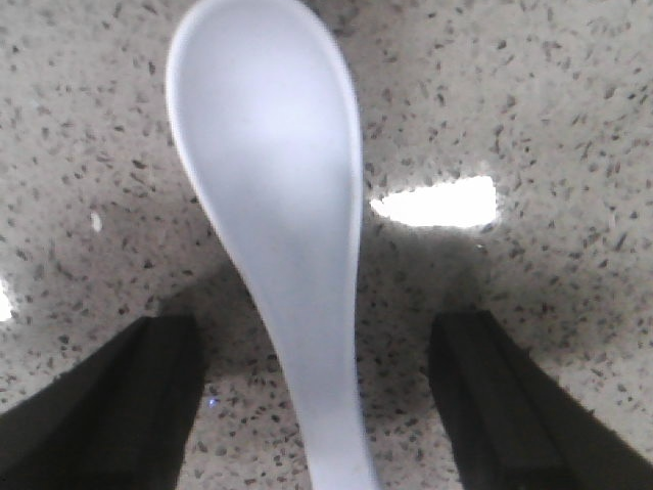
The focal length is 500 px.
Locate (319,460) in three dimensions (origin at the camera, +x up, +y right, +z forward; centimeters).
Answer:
(-5.2, -0.2, 12.5)

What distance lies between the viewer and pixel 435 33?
0.378 ft

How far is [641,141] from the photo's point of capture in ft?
0.401

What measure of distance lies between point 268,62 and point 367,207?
43mm

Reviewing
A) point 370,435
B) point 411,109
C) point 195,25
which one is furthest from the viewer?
point 370,435

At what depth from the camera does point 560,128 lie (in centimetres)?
12.1

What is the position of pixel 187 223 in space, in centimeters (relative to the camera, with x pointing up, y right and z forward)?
(0.5, -3.5, 12.5)

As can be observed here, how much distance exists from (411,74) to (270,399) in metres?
0.091

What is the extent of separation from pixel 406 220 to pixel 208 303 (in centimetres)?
5.4

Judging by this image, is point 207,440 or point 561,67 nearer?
point 561,67

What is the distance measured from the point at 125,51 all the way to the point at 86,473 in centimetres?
8.9

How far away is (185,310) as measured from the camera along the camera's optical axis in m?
0.129

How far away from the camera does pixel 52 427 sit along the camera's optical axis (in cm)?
7.0

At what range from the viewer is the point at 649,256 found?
130 millimetres

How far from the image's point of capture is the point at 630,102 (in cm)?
12.0

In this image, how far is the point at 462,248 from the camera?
0.421ft

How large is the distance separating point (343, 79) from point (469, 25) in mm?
34

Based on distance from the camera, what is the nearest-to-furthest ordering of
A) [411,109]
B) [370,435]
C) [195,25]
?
1. [195,25]
2. [411,109]
3. [370,435]

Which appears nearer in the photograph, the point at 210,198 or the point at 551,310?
the point at 210,198

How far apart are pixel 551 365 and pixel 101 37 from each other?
138mm

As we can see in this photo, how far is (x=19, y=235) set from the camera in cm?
12.6

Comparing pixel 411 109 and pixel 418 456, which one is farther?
pixel 418 456

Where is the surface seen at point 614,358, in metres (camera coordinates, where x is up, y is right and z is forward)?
(-0.030, 0.075, 0.137)
